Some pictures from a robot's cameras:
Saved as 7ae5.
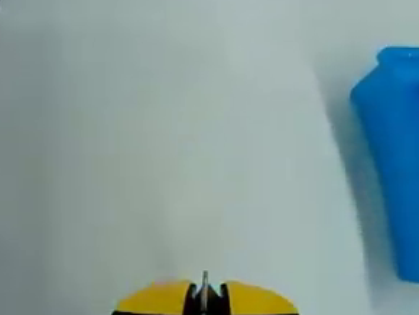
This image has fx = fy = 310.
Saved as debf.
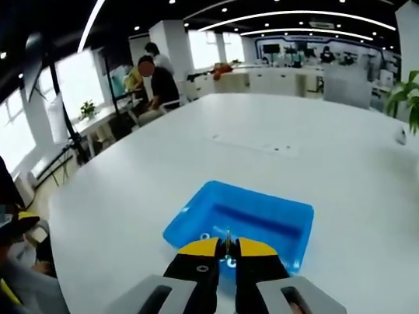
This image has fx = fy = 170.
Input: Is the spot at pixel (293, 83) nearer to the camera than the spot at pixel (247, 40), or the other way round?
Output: The spot at pixel (293, 83)
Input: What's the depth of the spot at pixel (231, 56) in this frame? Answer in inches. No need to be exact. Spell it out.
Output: Two hundred four inches
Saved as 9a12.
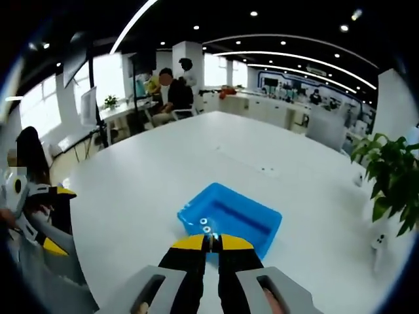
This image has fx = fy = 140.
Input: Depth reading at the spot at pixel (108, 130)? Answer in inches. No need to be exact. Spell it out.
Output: Sixty inches
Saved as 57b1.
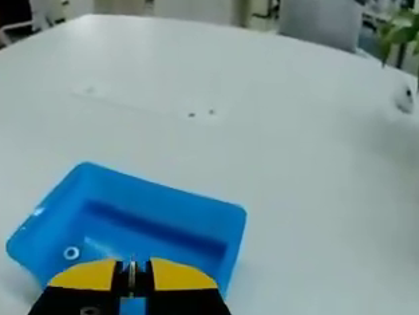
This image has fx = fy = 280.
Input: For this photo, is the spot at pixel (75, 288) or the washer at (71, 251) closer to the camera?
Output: The spot at pixel (75, 288)
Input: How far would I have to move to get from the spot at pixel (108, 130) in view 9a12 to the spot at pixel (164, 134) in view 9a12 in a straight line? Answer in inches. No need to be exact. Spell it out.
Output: Sixty inches
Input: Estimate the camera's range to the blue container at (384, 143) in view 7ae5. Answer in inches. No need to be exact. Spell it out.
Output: Seven inches
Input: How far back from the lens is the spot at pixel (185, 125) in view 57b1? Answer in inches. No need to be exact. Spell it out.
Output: Sixteen inches
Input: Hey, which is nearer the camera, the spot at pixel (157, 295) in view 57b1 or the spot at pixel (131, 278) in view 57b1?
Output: The spot at pixel (157, 295) in view 57b1
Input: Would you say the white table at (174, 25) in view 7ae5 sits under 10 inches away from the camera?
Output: Yep
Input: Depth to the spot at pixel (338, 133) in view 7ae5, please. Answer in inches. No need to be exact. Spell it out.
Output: Eight inches
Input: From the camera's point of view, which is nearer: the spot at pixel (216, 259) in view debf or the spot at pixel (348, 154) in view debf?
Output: The spot at pixel (216, 259) in view debf
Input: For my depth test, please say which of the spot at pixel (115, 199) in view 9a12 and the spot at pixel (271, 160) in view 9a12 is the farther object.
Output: The spot at pixel (271, 160) in view 9a12
